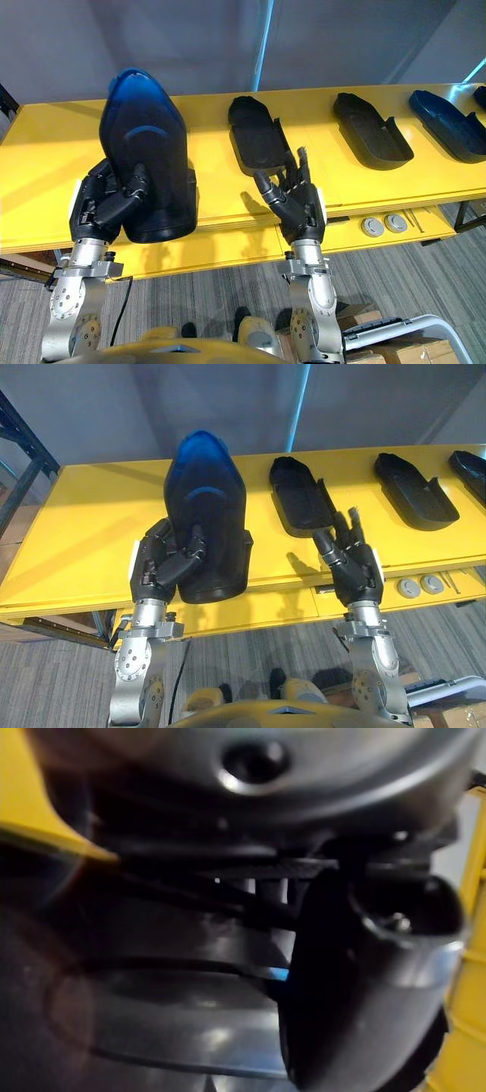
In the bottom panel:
In this image, the depth of the dark shell at x=152, y=1016 is roughly 10.1 centimeters.
By my estimate, point x=47, y=964 is 9.7 centimeters from the camera.
The camera sees point x=188, y=1012 at a depth of 10.2 centimeters.
Point x=71, y=909 is at a depth of 9.9 centimeters.
Measured in 3D, the distance from point x=71, y=909 to the dark shell at x=152, y=1016 is 5.9 centimeters.
